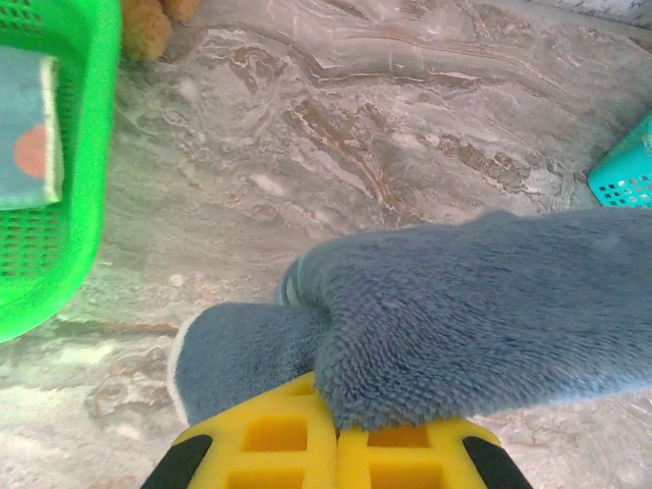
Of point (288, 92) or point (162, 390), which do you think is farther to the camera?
point (288, 92)

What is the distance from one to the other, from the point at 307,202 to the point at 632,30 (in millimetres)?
576

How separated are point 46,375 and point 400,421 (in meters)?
0.309

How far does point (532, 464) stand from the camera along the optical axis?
0.386 m

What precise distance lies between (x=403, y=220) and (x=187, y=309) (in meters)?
0.216

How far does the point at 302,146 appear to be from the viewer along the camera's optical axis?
379 mm

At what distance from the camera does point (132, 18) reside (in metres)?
0.307

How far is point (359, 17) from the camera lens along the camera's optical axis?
43.0cm

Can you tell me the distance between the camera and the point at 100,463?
0.925 feet

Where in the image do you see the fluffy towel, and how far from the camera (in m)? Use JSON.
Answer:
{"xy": [458, 317], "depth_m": 0.087}

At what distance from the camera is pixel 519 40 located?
0.500m

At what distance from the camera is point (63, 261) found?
8.52 inches

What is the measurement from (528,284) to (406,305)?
0.033 m

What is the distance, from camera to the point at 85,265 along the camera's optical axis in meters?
0.219

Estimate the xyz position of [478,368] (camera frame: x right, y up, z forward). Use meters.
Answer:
(0.029, -0.024, 0.077)

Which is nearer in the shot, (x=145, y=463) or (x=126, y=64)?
(x=145, y=463)

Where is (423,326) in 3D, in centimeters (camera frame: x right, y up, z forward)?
(1.9, -1.7, 8.4)

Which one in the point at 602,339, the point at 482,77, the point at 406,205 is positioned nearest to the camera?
the point at 602,339
